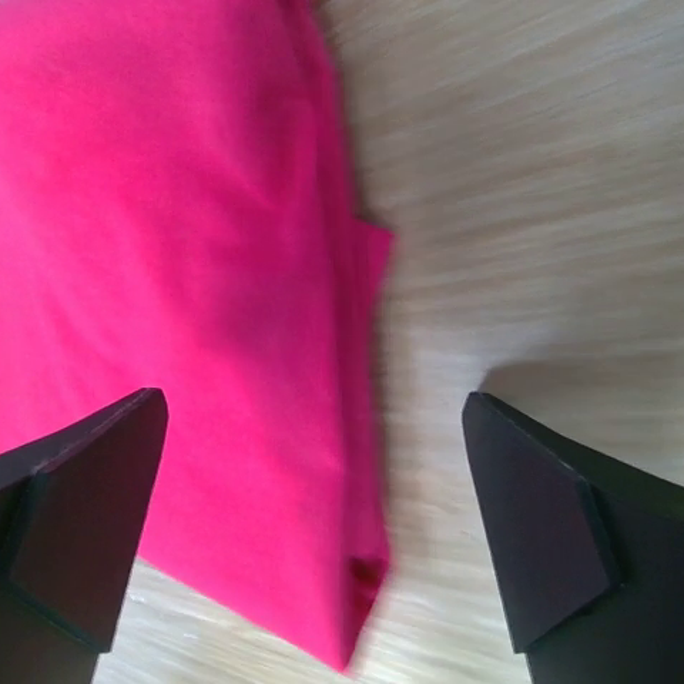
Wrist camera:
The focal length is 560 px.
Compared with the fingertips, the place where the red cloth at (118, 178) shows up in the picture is higher.
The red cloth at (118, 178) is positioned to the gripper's left.
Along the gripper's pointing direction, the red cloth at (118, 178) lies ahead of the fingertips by 6.2 centimetres.
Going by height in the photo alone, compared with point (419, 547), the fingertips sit higher.
